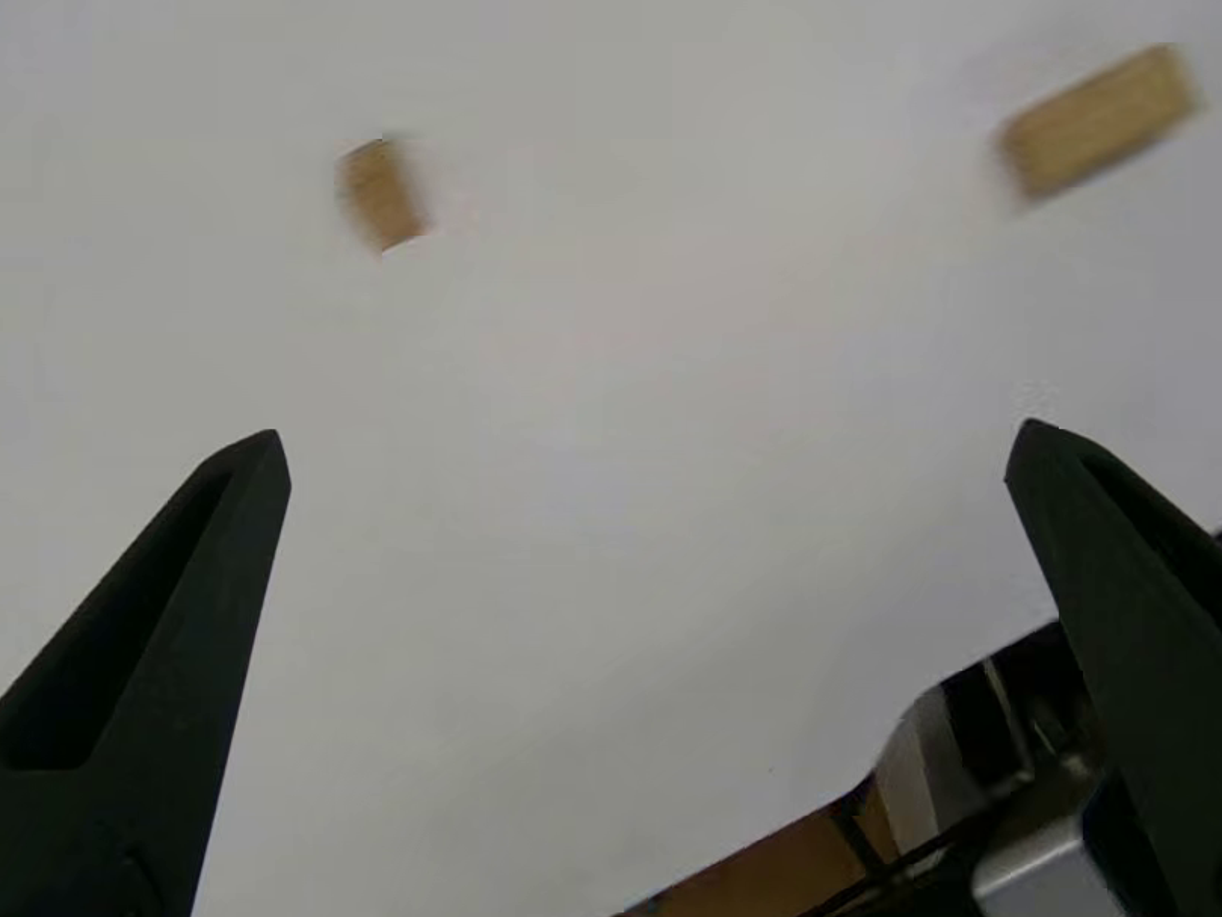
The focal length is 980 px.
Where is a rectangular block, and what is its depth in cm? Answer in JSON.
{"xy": [1109, 117], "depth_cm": 36.3}
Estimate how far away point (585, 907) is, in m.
0.466
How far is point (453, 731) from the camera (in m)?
0.469
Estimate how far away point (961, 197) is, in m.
0.406
